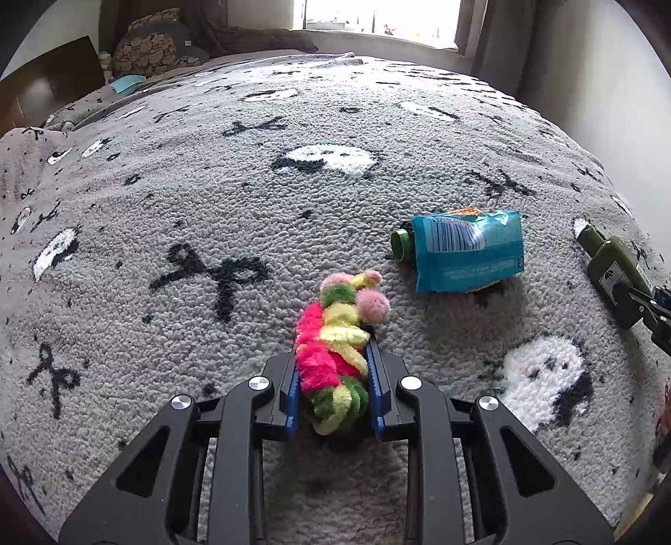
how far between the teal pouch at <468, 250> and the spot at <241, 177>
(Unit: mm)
184 mm.
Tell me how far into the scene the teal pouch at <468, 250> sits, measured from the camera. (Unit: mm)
125 mm.
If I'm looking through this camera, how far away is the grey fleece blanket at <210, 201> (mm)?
185 mm.
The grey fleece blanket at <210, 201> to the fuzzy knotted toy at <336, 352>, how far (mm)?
160 mm.
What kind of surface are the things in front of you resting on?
A fuzzy grey patterned blanket
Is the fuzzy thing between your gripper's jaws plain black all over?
No, it's multicoloured, with pink, yellow and green parts.
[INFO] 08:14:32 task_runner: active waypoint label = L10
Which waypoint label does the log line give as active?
The active waypoint label is L10.
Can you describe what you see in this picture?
A gripper holds a colourful fuzzy object over a grey patterned blanket, with a blue pouch and a dark green bottle-like object lying nearby and a window in the background.
